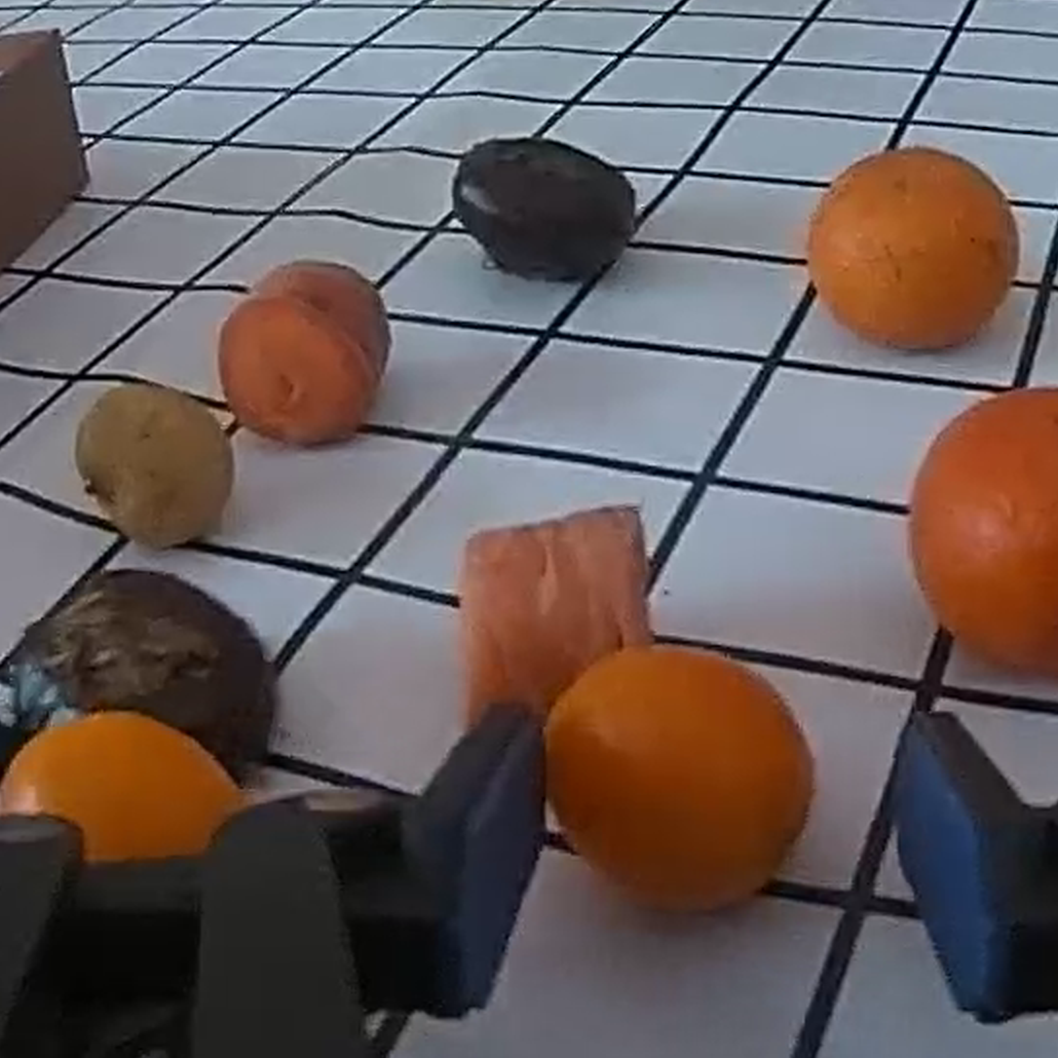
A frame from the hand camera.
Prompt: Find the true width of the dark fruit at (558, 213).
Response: I'd say 3.9 centimeters.

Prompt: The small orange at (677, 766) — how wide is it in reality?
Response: Somewhere near 3.1 centimeters.

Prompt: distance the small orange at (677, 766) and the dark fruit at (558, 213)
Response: Approximately 16.4 centimeters.

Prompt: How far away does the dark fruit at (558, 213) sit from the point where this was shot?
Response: Approximately 29.9 centimeters.

